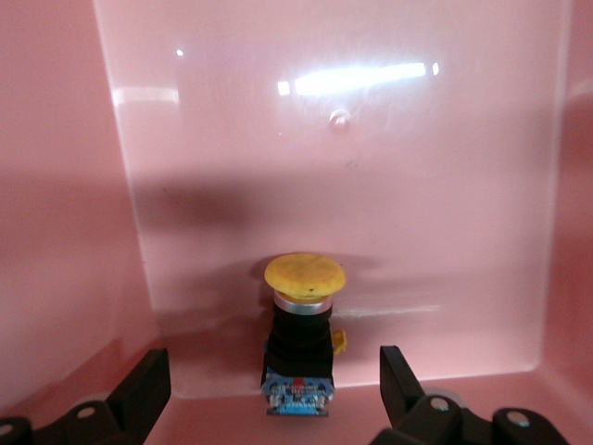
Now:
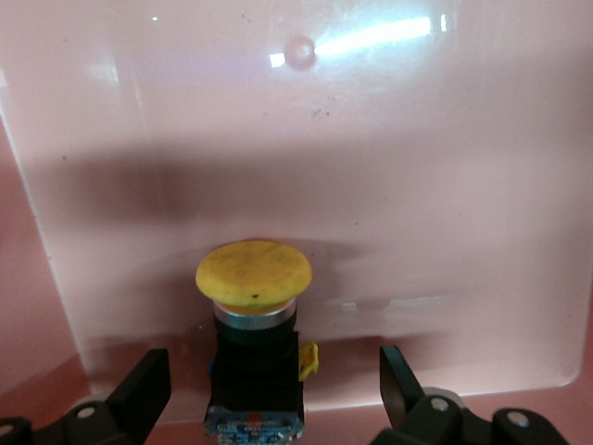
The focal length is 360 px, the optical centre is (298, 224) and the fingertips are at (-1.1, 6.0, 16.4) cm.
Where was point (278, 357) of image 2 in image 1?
[318, 337]
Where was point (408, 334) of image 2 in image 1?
[411, 327]
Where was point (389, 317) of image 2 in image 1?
[398, 314]
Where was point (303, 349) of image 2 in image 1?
[334, 334]
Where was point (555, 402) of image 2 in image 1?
[522, 384]
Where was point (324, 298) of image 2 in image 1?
[351, 297]
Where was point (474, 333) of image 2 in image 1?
[460, 328]
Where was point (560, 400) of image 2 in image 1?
[526, 381]
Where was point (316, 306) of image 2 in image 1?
[345, 302]
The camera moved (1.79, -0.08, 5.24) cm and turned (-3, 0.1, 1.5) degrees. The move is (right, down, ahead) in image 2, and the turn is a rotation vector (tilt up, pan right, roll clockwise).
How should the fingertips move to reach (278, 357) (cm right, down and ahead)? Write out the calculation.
Match in image 1: (318, 337)
Lens distortion: small
Without the rotation = (318, 337) rotated by (3, -0.1, -1.5) degrees = (320, 316)
Shift in x = 320 - 278 = 42 px
Pixels from centre = 320 - 298 = 22 px
Depth = (focal length × move right - pixels from centre × move ahead) / shift = (360 × 1.79 - 22 × 5.24) / 42 = (644.4 - 115.28) / 42 = 529.12 / 42 = 12.6 cm
Right of the camera = (x - centre x) × depth / focal length = (278 - 298) × 12.6 / 360 = -0.7 cm
Down from the camera = (y - centre y) × depth / focal length = (357 - 224) × 12.6 / 360 = 4.7 cm
Offset = (right, down, depth) - fingertips = (-0.7, 4.7, 12.6) - (-1.1, 6.0, 16.4) = (0.4, -1.3, -3.8) cm
Between the fingers? maybe
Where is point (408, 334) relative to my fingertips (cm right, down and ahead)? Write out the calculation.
Match in image 1: (411, 327)
Lens distortion: small
Without the rotation = (411, 327) rotated by (3, -0.1, -1.5) degrees = (411, 304)
Shift in y = 304 - 334 = -30 px
Pixels from centre = 304 - 224 = 80 px
Depth = (focal length × move down - pixels from centre × move ahead) / shift = (360 × (-0.08) - 80 × 5.24) / (-30) = (-28.8 - 419.2) / (-30) = -448 / (-30) = 14.9 cm
Right of the camera = (x - centre x) × depth / focal length = (408 - 298) × 14.9 / 360 = 4.6 cm
Down from the camera = (y - centre y) × depth / focal length = (334 - 224) × 14.9 / 360 = 4.6 cm
Offset = (right, down, depth) - fingertips = (4.6, 4.6, 14.9) - (-1.1, 6.0, 16.4) = (5.7, -1.4, -1.5) cm
Between the fingers? no
